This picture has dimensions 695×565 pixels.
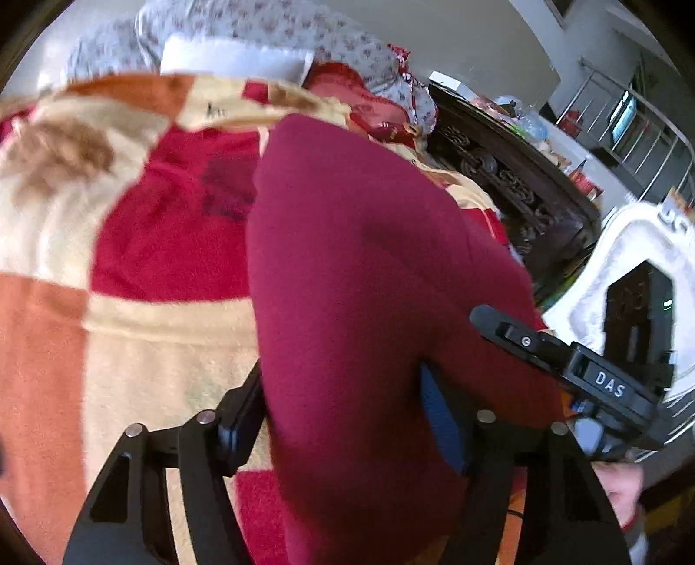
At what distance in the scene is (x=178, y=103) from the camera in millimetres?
250

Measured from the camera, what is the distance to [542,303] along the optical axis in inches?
25.46

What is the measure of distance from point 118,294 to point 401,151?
2.366 feet

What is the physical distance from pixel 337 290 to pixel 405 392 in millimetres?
50

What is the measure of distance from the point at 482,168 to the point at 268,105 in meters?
0.911

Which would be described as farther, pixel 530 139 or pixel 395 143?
pixel 530 139

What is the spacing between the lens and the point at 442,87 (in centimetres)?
95.5

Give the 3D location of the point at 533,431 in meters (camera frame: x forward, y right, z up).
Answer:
(0.062, 0.061, -0.045)

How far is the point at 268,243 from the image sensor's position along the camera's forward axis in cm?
11.1

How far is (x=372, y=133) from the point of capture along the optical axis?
24.16 inches

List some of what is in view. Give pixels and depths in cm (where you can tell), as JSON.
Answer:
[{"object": "dark red small garment", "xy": [360, 278], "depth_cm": 10.8}, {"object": "white chair", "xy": [627, 266]}, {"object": "white pillow", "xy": [234, 58]}, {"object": "dark carved wooden headboard", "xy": [512, 174], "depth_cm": 78.9}, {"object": "floral duvet", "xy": [278, 30]}]

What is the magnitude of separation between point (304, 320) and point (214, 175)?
195mm

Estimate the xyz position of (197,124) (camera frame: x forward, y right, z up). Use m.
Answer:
(0.260, -0.195, 0.221)

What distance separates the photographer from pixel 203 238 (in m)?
0.139

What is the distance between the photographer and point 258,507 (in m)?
0.085

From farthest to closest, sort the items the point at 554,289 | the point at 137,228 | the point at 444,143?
the point at 444,143, the point at 554,289, the point at 137,228

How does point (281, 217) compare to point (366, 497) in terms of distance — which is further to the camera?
point (281, 217)

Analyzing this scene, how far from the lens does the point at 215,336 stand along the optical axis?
118 millimetres
